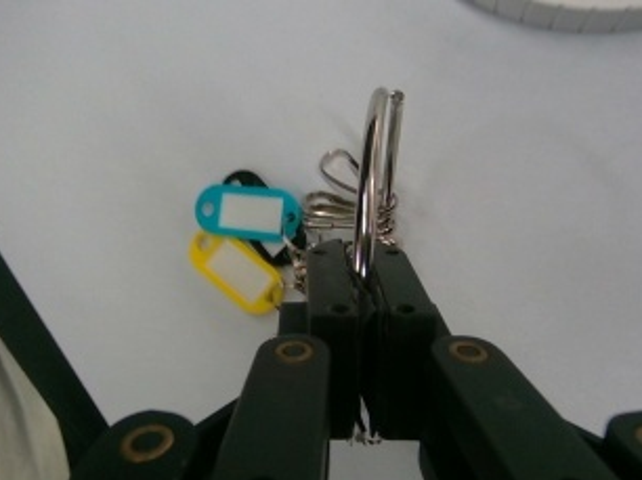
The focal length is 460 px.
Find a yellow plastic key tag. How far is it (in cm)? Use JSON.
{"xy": [227, 260], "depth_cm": 19.7}
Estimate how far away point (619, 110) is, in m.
0.160
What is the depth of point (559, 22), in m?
0.161
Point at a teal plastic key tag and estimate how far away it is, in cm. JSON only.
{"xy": [242, 212], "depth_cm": 19.2}
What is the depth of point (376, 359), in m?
0.083
